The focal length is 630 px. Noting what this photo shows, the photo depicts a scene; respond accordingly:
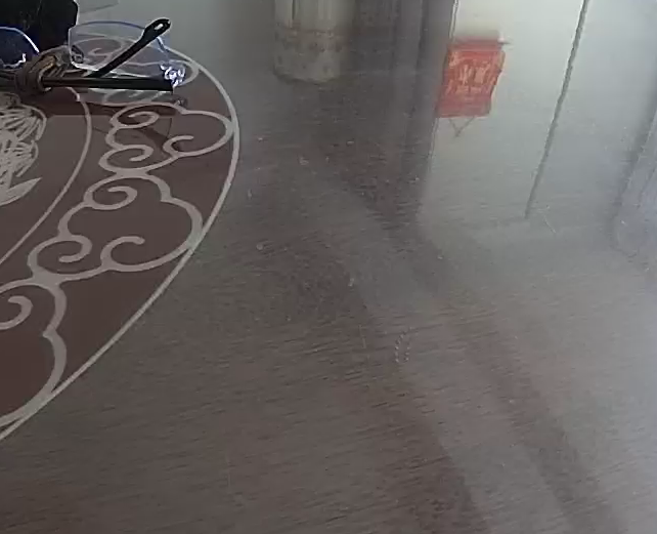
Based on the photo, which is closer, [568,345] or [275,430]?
[275,430]

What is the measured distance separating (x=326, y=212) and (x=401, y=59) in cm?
13.8

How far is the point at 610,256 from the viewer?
0.197 meters

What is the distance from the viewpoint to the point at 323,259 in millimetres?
180

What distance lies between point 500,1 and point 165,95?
27.3 centimetres

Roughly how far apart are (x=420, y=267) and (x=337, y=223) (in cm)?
2.9

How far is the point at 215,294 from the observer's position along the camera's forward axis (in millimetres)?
166

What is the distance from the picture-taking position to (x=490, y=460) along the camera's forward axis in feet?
0.440

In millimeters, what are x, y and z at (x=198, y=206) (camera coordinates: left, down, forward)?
(40, -20, 195)

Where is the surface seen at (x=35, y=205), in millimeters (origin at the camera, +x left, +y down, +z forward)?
(96, -24, 194)

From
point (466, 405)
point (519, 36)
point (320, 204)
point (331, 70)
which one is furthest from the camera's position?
point (519, 36)

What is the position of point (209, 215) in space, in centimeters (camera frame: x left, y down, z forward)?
(3.6, -1.6, 19.2)

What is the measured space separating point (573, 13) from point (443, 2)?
11.1cm

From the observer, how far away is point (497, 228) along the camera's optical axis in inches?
7.86

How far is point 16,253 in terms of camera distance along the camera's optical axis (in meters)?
0.175

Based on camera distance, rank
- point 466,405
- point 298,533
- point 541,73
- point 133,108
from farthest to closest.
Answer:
point 541,73, point 133,108, point 466,405, point 298,533

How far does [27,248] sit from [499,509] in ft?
0.495

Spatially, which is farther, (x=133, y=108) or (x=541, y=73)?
(x=541, y=73)

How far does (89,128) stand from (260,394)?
0.146 m

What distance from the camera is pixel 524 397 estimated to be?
0.149m

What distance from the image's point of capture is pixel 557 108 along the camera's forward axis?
28.0 centimetres

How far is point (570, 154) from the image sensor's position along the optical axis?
24.6cm

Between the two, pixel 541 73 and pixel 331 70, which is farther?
pixel 541 73
